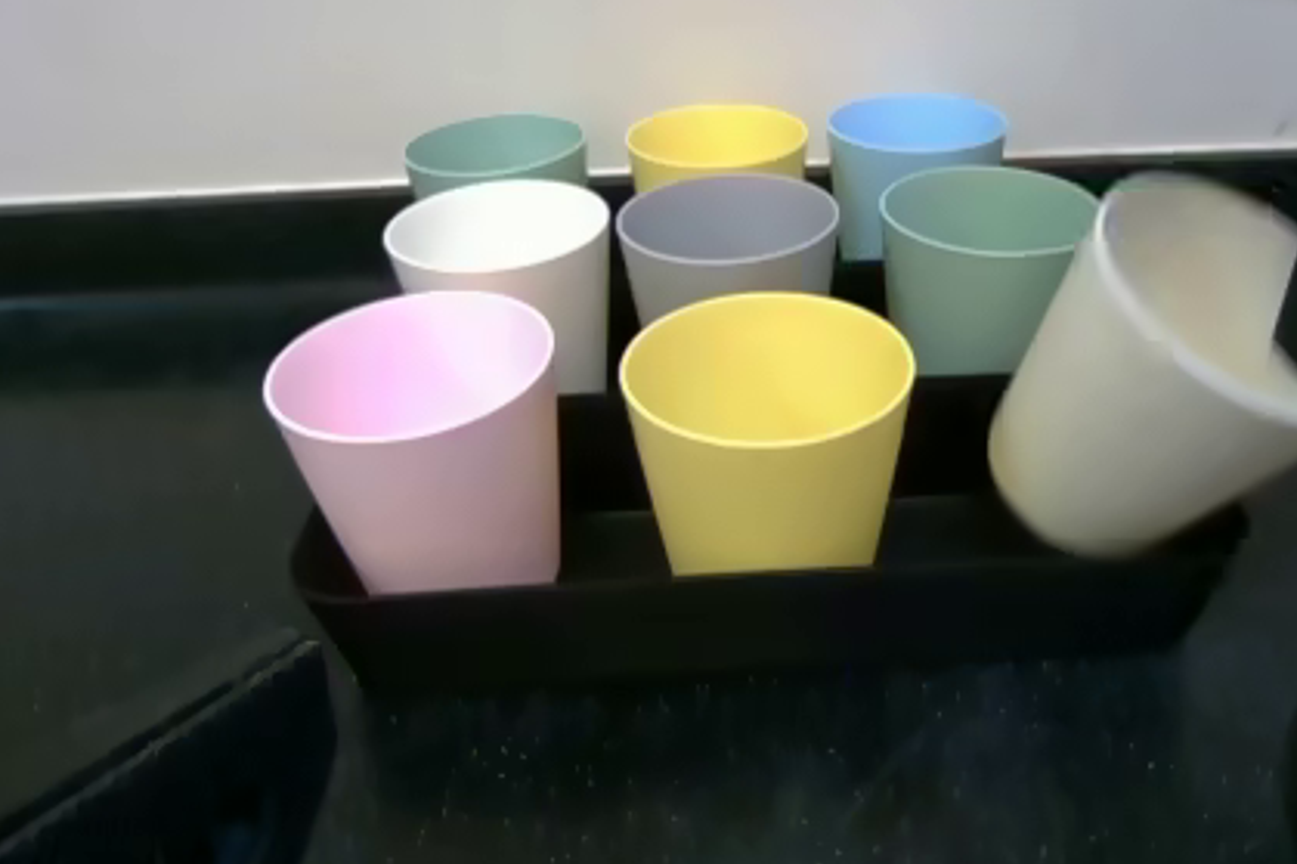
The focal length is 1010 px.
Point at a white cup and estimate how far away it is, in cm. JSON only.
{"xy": [1171, 363], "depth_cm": 22.5}
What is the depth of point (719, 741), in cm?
27.2
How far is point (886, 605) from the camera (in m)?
0.272
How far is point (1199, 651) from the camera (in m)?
0.292
